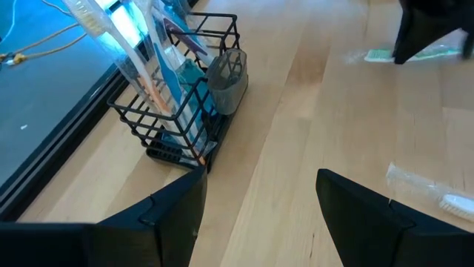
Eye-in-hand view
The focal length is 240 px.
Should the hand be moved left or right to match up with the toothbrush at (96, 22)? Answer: Left.
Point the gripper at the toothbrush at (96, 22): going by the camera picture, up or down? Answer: Up.
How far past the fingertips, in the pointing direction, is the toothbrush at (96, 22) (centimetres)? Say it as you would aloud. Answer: Eight centimetres.
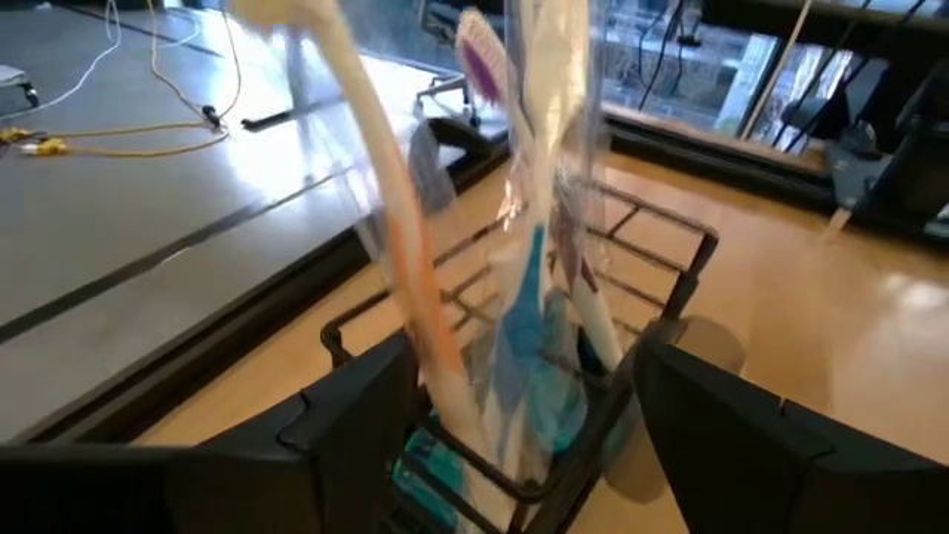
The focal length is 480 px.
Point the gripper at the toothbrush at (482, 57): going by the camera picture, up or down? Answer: Up.
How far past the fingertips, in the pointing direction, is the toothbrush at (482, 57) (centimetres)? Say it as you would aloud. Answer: Eight centimetres.
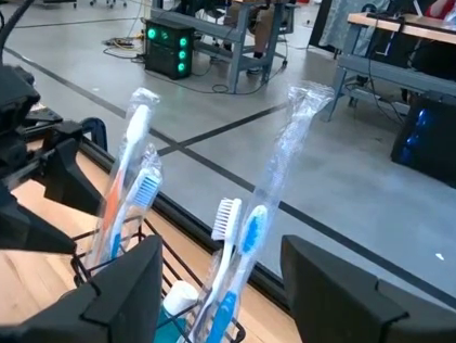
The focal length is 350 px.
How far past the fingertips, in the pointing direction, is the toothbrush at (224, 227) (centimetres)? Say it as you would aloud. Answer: Twelve centimetres.
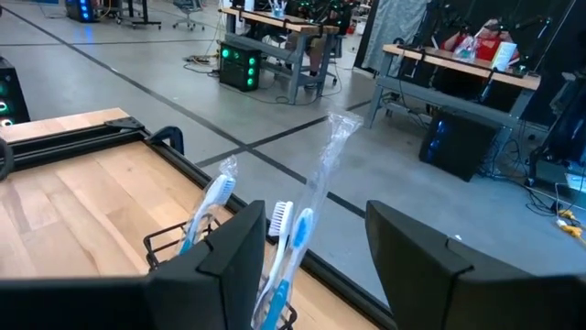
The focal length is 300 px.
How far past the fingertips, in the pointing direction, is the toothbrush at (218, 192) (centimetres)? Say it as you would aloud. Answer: Thirteen centimetres.
